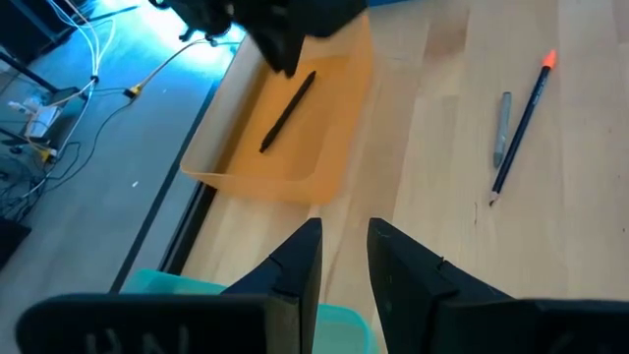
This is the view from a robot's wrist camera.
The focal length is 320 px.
3D dist point (610, 170) to point (54, 263)	2611 millimeters
3D dist point (35, 173) to point (253, 274)	3470 millimeters
3D dist point (527, 129) to point (19, 157)	3770 millimeters
lens-to-point (35, 173) distance	2630 millimeters
point (527, 129)/point (427, 334) closer to camera	point (427, 334)
depth reading for point (610, 170)	265 millimeters
point (19, 157) z distance from camera	2783 millimeters
